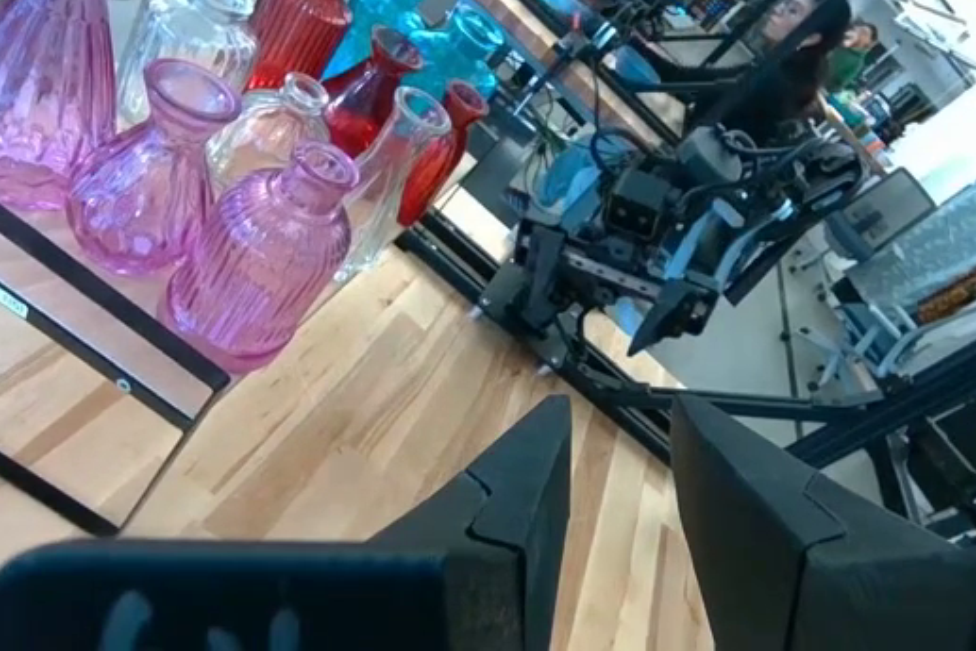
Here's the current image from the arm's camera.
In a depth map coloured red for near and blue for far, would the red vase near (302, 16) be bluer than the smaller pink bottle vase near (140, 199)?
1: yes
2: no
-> 1: yes
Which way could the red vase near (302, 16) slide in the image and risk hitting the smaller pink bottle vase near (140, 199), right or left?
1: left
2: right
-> 1: left
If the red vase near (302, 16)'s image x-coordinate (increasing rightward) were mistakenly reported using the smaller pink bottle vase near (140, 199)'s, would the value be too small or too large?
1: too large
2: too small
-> 2: too small
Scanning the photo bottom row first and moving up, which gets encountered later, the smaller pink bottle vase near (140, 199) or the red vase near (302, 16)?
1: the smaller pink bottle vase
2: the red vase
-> 2: the red vase
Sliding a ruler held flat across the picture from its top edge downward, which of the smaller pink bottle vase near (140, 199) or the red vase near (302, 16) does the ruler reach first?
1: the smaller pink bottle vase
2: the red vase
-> 2: the red vase
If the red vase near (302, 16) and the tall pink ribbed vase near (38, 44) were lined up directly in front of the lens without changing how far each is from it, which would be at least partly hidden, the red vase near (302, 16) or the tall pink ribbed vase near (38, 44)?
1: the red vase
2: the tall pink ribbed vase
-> 1: the red vase
